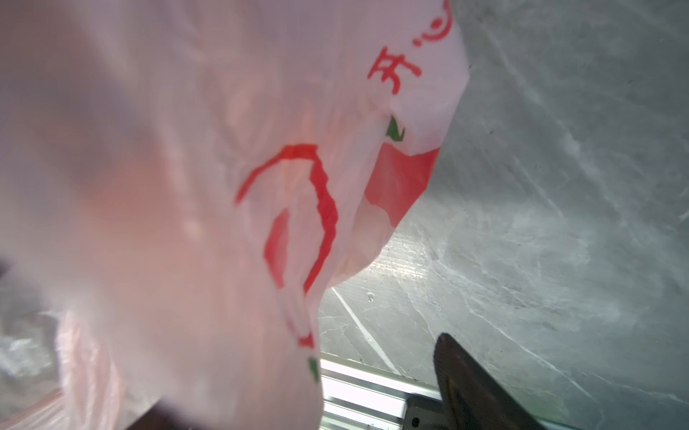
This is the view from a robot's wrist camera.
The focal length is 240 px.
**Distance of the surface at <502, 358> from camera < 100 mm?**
No.

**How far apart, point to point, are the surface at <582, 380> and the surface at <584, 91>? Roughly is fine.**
203 mm.

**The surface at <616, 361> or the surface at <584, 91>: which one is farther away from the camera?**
The surface at <616, 361>.

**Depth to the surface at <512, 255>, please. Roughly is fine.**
182 mm.

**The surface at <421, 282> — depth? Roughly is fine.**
201 mm.

